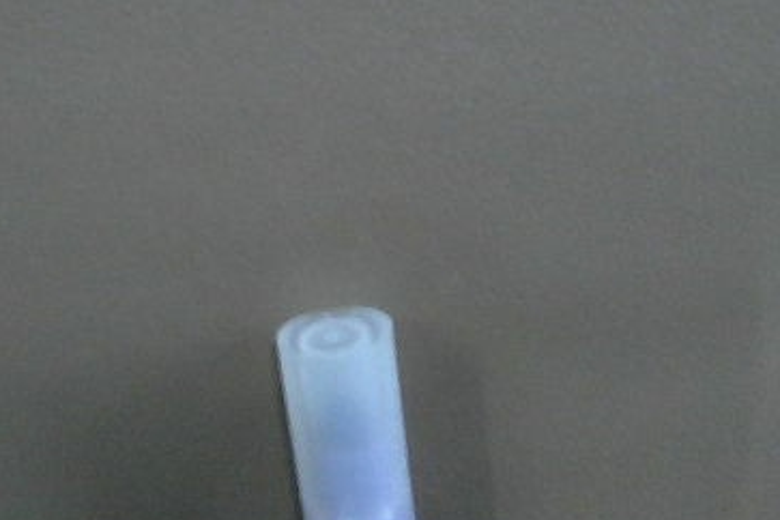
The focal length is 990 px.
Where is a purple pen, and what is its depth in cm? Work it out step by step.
Pixel: (338, 364)
Opposite edges: (299, 489), (406, 476)
Span in the image = √((406 − 299)² + (489 − 476)²) = 108 px
Real span ≈ 1.5 cm
Depth = focal length × real span ÷ span in the image = 990 × 1.5 ÷ 108 = 13.8 cm
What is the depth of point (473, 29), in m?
0.130
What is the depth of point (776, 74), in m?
0.131
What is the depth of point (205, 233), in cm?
13.9
